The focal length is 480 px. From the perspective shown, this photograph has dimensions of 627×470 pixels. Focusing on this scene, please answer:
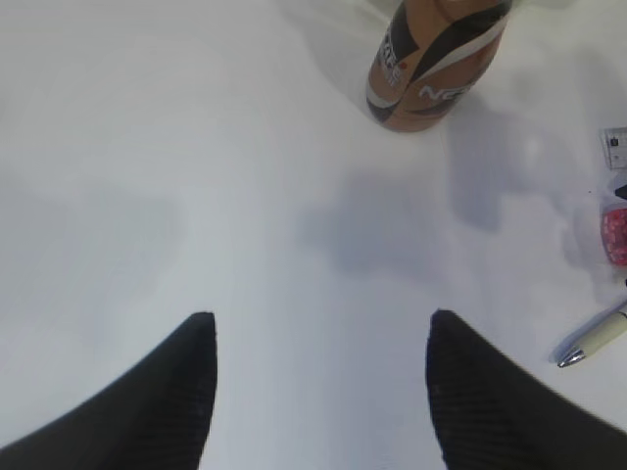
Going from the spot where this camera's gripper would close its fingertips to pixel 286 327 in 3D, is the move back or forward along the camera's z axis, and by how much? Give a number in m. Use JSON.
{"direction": "forward", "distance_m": 0.173}

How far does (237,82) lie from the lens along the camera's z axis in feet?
1.06

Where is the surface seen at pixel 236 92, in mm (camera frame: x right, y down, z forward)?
(-52, -84, 321)

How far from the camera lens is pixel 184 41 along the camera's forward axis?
1.061 feet

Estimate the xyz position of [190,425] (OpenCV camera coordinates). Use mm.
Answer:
(-25, 42, 99)

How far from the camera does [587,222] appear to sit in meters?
0.33

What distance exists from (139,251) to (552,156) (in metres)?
0.28

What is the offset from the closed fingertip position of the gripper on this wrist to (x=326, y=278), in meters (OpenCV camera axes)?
(0.006, 0.005, 0.181)

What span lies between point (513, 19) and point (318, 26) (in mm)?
145

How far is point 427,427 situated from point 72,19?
0.34 metres

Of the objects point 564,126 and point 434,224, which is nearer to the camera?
point 434,224

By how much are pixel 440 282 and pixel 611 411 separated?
5.25 inches

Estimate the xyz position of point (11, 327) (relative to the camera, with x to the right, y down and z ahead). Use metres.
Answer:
(-0.172, 0.062, 0.277)

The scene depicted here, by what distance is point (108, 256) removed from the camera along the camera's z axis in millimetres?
291

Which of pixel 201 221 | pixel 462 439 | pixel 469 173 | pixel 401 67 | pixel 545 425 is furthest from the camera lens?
pixel 469 173

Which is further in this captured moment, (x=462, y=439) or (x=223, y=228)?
(x=223, y=228)

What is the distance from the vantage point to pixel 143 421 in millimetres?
75

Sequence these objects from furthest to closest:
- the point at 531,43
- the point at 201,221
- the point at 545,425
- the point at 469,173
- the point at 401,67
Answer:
the point at 531,43 > the point at 469,173 > the point at 201,221 > the point at 401,67 > the point at 545,425

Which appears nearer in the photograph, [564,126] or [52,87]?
[52,87]

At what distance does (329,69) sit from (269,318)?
0.17 m

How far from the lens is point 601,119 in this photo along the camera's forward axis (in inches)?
13.65

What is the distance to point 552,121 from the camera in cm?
34.2

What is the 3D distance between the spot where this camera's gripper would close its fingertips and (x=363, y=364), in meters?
0.18

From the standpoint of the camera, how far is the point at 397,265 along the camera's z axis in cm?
30.9

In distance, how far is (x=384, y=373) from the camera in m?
0.29

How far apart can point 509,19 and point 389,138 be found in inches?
5.24

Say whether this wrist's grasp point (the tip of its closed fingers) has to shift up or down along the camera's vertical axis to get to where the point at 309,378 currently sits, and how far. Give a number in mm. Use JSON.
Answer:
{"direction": "down", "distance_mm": 63}
